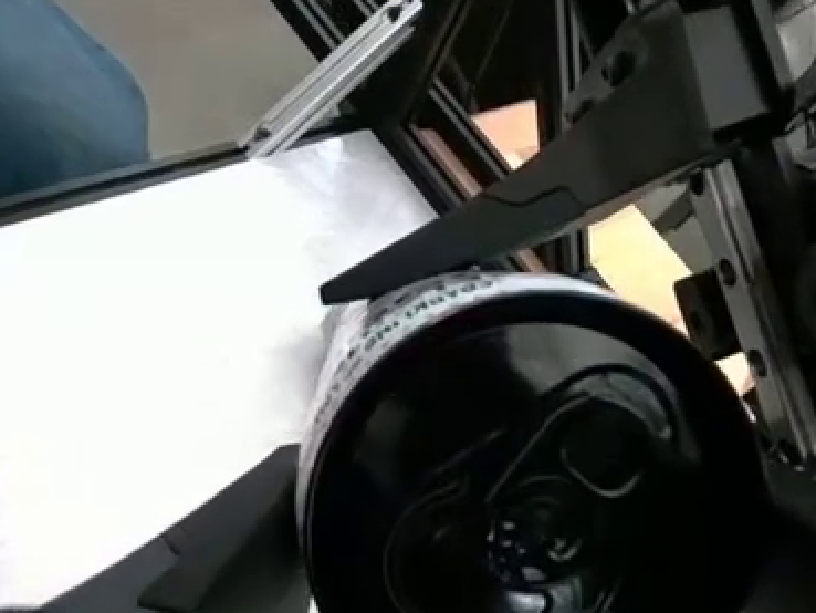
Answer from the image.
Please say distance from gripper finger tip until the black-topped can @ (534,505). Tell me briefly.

The Euclidean distance from the gripper fingertips to the black-topped can @ (534,505) is 2.1 centimetres.

